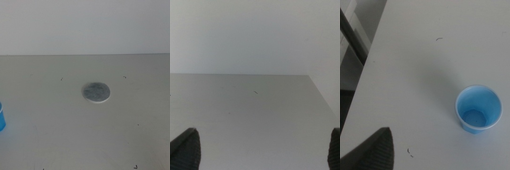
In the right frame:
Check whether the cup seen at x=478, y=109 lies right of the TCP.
yes
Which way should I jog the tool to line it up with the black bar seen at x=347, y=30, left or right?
left
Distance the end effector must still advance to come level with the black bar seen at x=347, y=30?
~30.3 cm
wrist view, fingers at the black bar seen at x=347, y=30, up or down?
up
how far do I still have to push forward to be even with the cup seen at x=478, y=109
~25.5 cm
